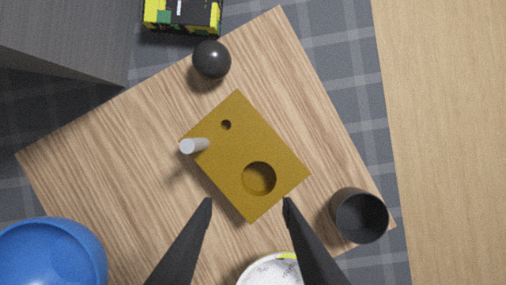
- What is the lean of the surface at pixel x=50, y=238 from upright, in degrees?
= 56
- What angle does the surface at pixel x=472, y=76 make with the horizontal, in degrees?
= 0
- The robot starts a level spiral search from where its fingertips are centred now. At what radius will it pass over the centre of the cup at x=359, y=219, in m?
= 0.110
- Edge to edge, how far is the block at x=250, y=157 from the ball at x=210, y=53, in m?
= 0.020
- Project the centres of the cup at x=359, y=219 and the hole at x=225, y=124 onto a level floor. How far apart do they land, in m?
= 0.158
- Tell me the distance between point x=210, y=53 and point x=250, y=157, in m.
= 0.104
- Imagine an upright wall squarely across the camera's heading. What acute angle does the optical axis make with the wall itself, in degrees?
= 3
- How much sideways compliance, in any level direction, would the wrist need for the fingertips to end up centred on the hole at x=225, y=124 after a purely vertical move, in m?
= 0.054
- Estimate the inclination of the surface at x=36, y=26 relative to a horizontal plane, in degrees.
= 90
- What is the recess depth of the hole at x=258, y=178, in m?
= 0.024
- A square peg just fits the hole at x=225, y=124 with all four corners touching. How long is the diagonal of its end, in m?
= 0.011
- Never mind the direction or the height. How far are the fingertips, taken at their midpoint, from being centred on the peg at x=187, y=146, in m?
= 0.058
